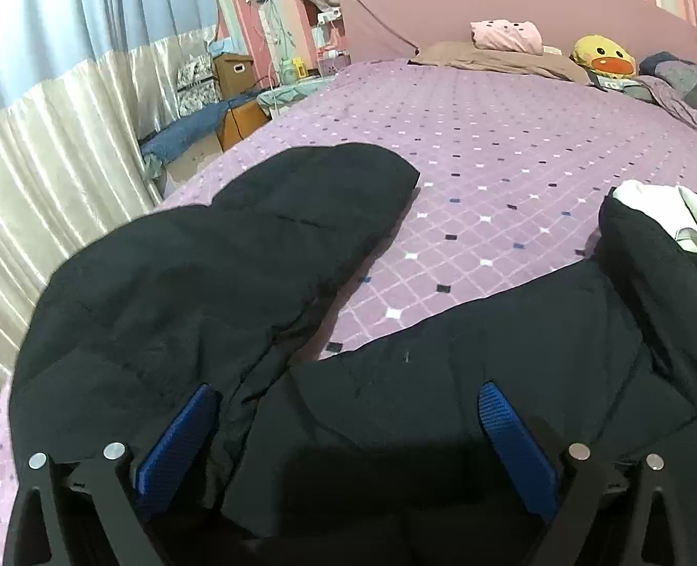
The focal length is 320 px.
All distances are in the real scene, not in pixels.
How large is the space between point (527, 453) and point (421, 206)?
0.182 m

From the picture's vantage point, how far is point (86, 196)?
874 mm

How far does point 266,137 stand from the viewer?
0.450m

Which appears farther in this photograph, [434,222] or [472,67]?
[472,67]

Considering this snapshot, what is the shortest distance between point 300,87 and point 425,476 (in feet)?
5.306

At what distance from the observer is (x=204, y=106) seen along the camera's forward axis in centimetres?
136.8

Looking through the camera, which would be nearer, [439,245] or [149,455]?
[149,455]

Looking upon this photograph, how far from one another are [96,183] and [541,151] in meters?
1.353

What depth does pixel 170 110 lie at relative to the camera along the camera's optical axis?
4.563 feet

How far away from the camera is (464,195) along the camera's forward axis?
22.4 cm

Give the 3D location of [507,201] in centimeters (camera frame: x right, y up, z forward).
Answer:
(11.7, 6.1, 21.0)

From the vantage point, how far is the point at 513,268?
16.0 cm

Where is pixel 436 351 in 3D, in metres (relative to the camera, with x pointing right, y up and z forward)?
(0.036, -0.028, 0.126)

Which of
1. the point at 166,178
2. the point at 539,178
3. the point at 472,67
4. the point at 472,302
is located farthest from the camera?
the point at 166,178

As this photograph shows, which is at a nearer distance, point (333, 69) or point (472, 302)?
point (472, 302)

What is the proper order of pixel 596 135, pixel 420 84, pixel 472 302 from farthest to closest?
pixel 420 84
pixel 596 135
pixel 472 302

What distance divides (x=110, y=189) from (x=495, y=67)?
58.90 inches

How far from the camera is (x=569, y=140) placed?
0.963 ft

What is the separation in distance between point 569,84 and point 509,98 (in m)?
0.491

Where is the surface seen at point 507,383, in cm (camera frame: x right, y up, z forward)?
(6.2, -3.8, 10.9)

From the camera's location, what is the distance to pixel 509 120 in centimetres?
35.8

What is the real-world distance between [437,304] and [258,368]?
8.8cm

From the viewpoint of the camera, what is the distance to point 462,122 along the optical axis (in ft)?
1.206
